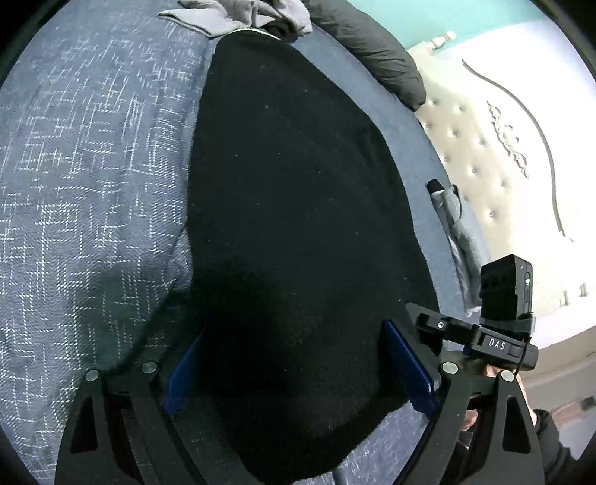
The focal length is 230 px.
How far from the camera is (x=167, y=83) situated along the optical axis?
10.5 centimetres

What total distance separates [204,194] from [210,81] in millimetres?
102

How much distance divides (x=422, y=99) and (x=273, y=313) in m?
1.13

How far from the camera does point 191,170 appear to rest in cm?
11.3

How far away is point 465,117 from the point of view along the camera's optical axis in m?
0.68

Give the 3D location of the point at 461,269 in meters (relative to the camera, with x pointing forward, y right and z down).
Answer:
(0.454, 0.388, 0.033)

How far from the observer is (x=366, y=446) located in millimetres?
129

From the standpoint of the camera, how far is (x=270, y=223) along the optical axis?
129mm

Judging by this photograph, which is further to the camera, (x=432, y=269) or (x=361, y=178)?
(x=432, y=269)

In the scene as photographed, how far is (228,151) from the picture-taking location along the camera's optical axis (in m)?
0.12

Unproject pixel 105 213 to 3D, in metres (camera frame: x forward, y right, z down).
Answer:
(0.077, -0.090, -0.019)

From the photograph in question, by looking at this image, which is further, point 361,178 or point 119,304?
point 361,178

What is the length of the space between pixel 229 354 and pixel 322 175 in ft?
0.43

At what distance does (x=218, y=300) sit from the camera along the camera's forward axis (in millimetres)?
106

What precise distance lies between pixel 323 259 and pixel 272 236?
0.04 metres

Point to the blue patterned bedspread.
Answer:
(82, 179)

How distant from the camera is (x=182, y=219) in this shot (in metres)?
0.10

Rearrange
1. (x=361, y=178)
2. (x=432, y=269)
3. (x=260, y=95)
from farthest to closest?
(x=432, y=269), (x=361, y=178), (x=260, y=95)
